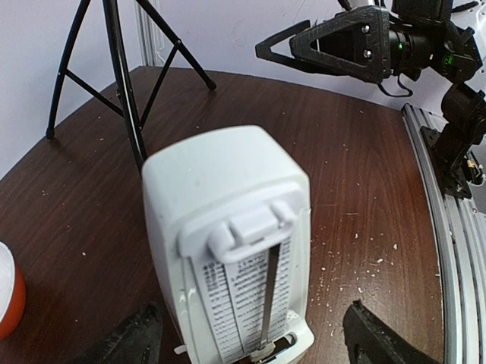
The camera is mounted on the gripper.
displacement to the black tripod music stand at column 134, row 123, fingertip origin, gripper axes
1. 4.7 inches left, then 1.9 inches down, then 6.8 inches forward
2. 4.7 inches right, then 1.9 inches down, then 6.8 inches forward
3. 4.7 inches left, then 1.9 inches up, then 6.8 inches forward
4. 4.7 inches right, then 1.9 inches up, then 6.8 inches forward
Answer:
3.
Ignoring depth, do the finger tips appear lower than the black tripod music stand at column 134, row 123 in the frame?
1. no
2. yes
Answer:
2.
